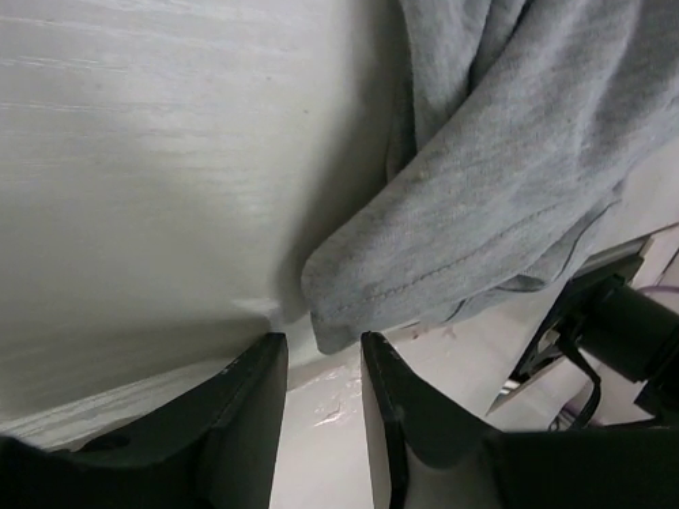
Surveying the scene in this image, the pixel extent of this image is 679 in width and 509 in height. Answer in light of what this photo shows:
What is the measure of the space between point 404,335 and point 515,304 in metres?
0.109

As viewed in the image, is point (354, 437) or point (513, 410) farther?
point (513, 410)

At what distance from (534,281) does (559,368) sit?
1.226 ft

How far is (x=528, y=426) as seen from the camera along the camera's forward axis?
57.0 cm

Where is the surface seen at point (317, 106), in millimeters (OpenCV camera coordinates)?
(-5, -32, 116)

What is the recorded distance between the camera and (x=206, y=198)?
4.23 inches

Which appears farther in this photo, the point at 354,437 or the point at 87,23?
the point at 354,437

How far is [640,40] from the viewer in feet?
0.417

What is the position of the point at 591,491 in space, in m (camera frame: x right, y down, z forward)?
(0.015, 0.014, 0.031)

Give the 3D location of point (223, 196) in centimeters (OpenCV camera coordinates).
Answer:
(-2.4, -1.2, 11.0)

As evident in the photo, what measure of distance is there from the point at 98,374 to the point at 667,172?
41.4 centimetres

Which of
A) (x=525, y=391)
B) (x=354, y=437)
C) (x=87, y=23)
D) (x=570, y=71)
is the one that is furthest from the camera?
(x=525, y=391)

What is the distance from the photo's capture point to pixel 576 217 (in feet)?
0.536

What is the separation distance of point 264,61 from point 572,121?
72mm

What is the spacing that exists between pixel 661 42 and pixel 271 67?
3.67 inches

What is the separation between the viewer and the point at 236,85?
0.324 ft

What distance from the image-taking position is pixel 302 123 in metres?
0.115

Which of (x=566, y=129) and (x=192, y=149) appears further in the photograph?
(x=566, y=129)

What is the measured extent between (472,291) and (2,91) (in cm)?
13.0

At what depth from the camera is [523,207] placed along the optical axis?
5.65 inches

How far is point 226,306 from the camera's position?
0.129 m

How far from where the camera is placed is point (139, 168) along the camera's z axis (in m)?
0.094

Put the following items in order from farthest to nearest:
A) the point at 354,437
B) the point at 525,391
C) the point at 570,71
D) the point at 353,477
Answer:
the point at 525,391
the point at 353,477
the point at 354,437
the point at 570,71
